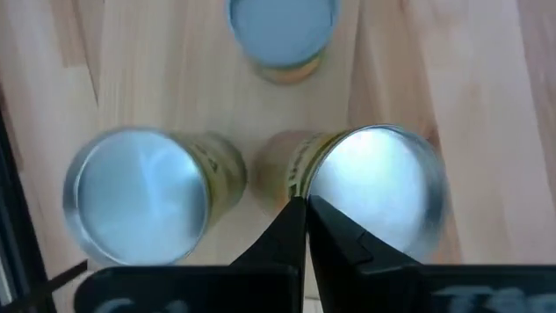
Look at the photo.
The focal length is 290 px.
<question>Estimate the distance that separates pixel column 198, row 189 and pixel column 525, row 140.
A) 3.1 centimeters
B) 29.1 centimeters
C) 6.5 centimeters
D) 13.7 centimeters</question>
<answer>B</answer>
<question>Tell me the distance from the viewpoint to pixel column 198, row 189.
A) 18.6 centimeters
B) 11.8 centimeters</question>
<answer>B</answer>
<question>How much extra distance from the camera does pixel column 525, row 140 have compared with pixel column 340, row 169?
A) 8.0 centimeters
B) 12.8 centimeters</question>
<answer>B</answer>
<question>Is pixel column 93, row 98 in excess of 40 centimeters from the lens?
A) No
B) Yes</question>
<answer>A</answer>
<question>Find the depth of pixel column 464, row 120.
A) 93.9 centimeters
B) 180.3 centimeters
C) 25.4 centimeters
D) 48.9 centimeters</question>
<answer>C</answer>
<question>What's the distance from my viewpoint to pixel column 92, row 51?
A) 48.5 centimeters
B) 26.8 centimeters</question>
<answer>B</answer>
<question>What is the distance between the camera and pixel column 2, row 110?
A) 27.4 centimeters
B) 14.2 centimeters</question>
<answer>A</answer>
